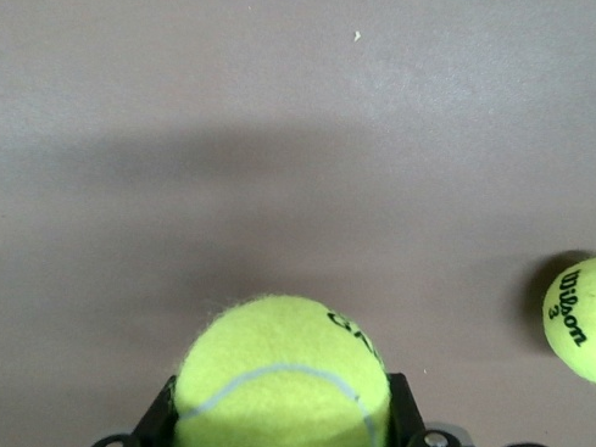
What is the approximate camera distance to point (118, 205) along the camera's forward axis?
0.287 metres

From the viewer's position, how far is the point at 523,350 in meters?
0.287

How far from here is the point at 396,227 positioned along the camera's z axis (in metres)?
0.277

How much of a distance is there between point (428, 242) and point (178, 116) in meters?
0.163

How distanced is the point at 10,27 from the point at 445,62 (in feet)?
0.797

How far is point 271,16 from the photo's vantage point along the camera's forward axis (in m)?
0.256

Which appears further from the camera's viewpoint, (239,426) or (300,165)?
(300,165)

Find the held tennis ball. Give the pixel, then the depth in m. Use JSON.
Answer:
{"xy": [282, 404], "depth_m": 0.113}

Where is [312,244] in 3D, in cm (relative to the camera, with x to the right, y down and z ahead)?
(0.9, 1.2, 28.3)

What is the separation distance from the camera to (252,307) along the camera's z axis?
0.445ft

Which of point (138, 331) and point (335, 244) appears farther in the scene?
point (138, 331)

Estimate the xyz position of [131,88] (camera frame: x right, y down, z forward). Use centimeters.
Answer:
(-9.5, -7.7, 27.1)

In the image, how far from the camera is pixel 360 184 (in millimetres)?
273

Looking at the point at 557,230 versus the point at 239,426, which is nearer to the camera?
the point at 239,426

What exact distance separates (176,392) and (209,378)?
0.72 inches

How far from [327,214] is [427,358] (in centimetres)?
11.2

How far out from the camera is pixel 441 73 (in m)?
0.256

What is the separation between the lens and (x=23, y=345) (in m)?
0.312
